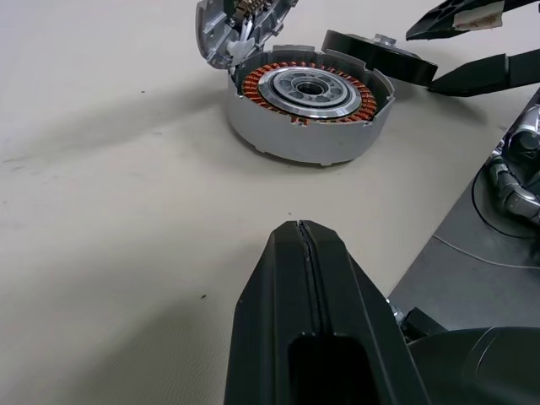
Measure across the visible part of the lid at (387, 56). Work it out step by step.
Actual size ≈ 8.0 cm
Edge pixels: (327, 34), (434, 73)
Size in the image = √((434 - 327)² + (73 - 34)²) = 114 px
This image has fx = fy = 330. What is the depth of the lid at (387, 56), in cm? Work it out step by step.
Distance = focal length · actual size / size in the image = 330 · 8.0 / 114 = 23.2 cm
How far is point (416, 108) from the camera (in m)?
0.237
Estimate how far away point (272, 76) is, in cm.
19.6
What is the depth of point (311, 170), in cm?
17.5
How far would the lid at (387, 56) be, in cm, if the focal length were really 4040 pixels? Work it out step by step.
Distance = focal length · actual size / size in the image = 4040 · 8.0 / 114 = 283.5 cm
